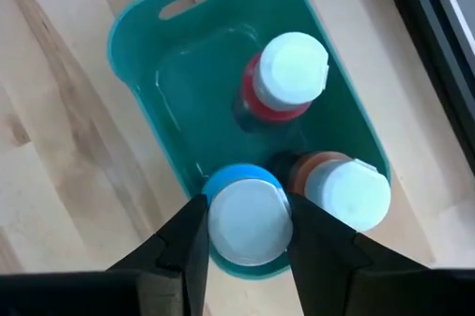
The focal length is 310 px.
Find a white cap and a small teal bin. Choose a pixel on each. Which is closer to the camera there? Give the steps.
White cap: at (249, 211), depth ≈ 9.4 cm
Small teal bin: at (180, 56), depth ≈ 20.9 cm
Comparison: 9.4 < 20.9
Closer to the camera: white cap
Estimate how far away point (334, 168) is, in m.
0.12
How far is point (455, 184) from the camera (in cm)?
22.2
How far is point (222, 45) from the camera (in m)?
0.21
